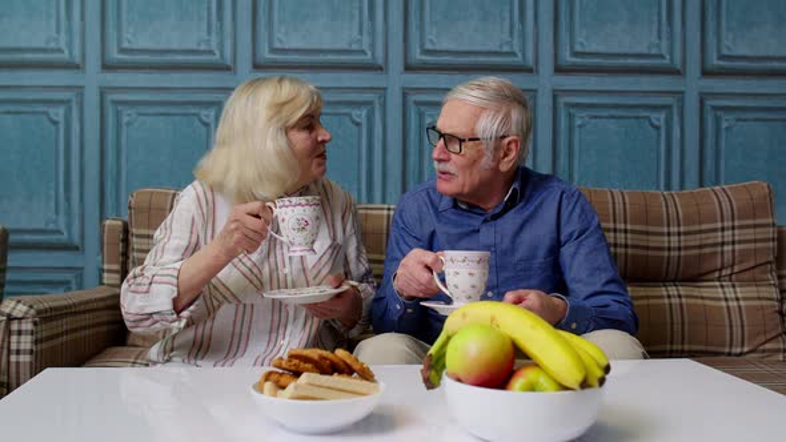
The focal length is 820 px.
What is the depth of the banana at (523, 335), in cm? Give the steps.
Edges: (422, 369), (585, 373)
Real span ≈ 18.5 cm
Span in pixels = √((585 - 422)² + (373 - 369)²) = 163 px
Depth = focal length · real span / span in pixels = 820 · 18.5 / 163 = 93.1 cm
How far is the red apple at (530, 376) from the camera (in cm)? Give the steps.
Edges: (505, 387), (563, 388)
Real span ≈ 6.5 cm
Span in pixels = √((563 - 505)² + (388 - 387)²) = 58 px
Depth = focal length · real span / span in pixels = 820 · 6.5 / 58 = 91.9 cm
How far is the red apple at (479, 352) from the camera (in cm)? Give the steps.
Edges: (444, 356), (515, 356)
Real span ≈ 8.0 cm
Span in pixels = 515 - 444 = 71 px
Depth = focal length · real span / span in pixels = 820 · 8.0 / 71 = 92.4 cm
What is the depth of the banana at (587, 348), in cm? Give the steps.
Edges: (563, 330), (608, 373)
Real span ≈ 7.3 cm
Span in pixels = √((608 - 563)² + (373 - 330)²) = 62 px
Depth = focal length · real span / span in pixels = 820 · 7.3 / 62 = 96.5 cm
